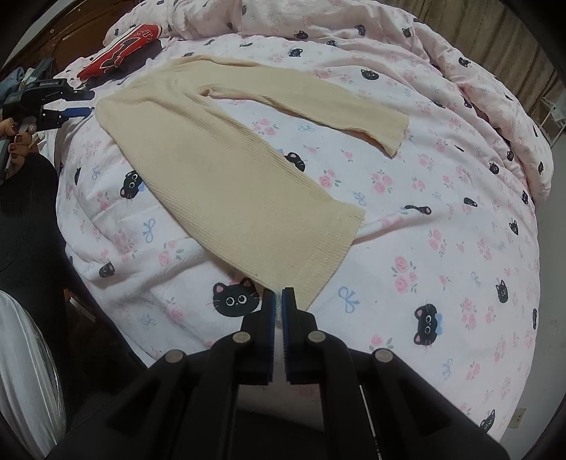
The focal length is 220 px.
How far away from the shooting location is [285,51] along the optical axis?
1.057 feet

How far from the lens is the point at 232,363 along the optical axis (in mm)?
63

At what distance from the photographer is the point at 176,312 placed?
0.15m

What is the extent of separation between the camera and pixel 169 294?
0.488 feet

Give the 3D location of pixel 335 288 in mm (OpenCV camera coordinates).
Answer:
(40, 36, 146)

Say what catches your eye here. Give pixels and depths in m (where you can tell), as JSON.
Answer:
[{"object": "bed", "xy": [442, 248], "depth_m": 0.166}, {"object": "red garment", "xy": [120, 53]}]

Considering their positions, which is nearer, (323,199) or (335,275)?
(335,275)

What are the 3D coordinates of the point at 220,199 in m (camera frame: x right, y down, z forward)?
(-0.044, -0.030, 0.163)

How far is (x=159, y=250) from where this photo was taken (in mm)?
148

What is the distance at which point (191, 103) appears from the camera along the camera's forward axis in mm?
208

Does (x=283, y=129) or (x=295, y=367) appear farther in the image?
(x=283, y=129)

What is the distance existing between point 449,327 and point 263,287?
6.36 inches

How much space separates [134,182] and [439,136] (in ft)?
1.41

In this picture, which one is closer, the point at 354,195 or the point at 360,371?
the point at 360,371

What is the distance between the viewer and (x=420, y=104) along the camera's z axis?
0.818ft

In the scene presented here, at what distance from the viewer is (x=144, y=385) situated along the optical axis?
4.8 centimetres

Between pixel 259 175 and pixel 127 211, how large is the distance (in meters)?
0.12

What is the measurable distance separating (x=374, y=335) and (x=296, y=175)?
0.14 meters
